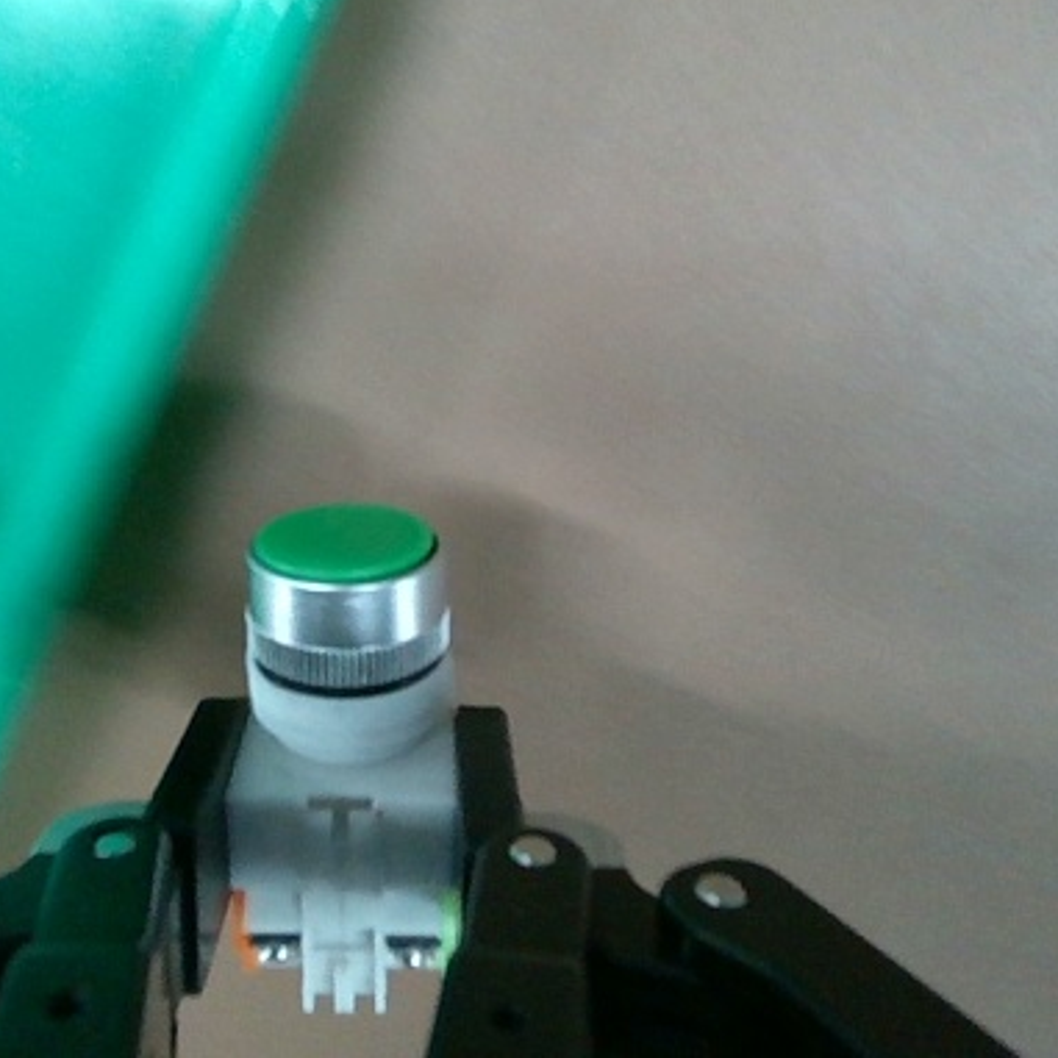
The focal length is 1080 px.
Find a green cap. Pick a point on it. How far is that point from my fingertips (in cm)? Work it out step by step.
Where the fingertips would meet: at (349, 810), depth ~ 16.4 cm
Green cap: at (342, 542), depth ~ 14.1 cm
Ahead = object depth - fingertip depth = 14.1 - 16.4 = -2.3 cm
Right of the fingertips ~ 0.1 cm
Down from the fingertips ~ -4.4 cm
Total distance = sqrt(ahead**2 + right**2 + down**2) = sqrt((-2.3)**2 + 0.1**2 + (-4.4)**2) = 5.0 cm
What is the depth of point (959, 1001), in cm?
19.9
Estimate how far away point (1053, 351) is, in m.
0.169
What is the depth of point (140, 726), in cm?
20.4
